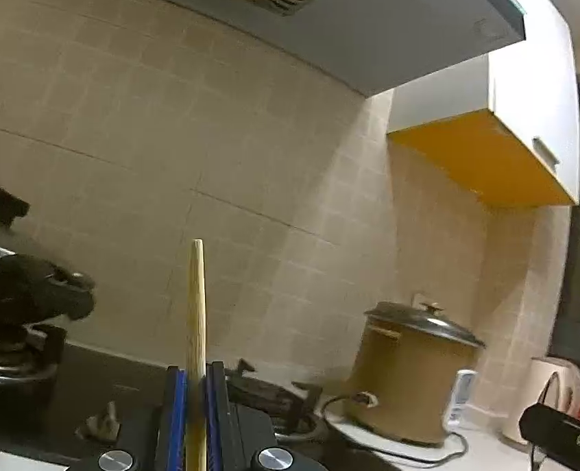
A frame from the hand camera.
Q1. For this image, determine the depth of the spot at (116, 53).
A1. Estimated at 778 mm.

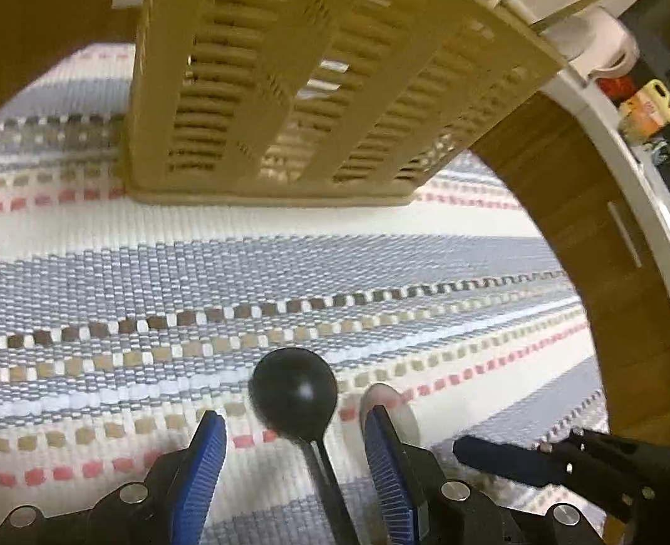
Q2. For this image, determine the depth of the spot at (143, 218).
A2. Estimated at 167 mm.

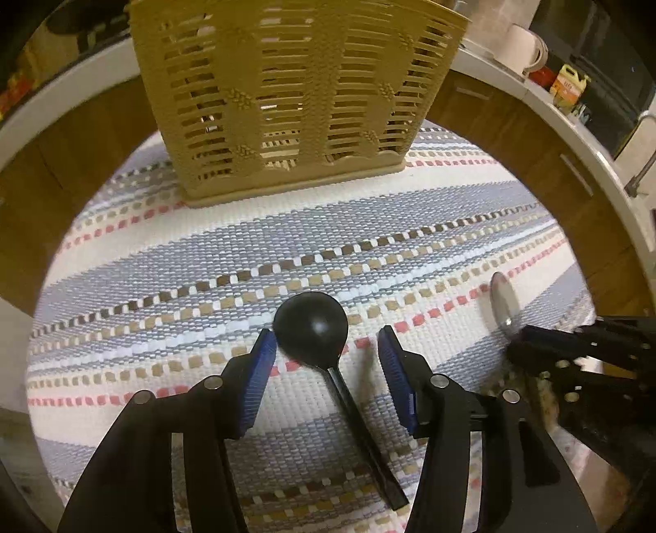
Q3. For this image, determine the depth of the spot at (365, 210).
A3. Estimated at 176 mm.

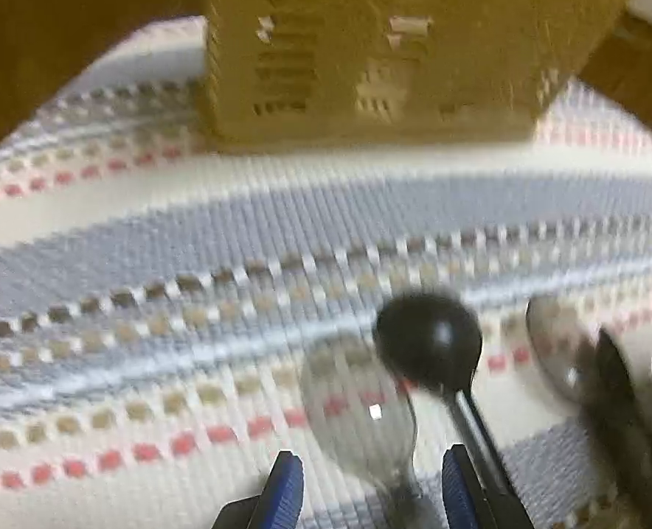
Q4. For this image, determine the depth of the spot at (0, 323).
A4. Estimated at 141 mm.

